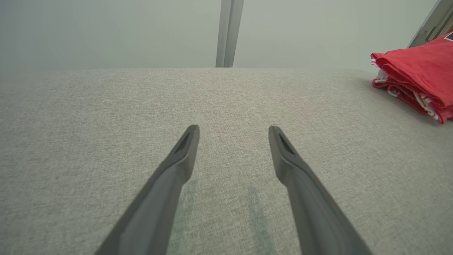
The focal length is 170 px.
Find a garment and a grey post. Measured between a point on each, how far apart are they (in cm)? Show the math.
Garment: at (417, 74), depth: about 28.7 cm
Grey post: at (230, 32), depth: about 58.9 cm
Gap across the image: about 39.7 cm
Depth gap = 58.9 - 28.7 = 30.2 cm
Total distance = sqrt(gap across the image^2 + depth gap^2) = sqrt(39.7^2 + 30.2^2) = 49.9 cm
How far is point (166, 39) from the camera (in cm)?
53.3
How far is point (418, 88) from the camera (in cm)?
28.4
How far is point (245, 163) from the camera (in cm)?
15.2
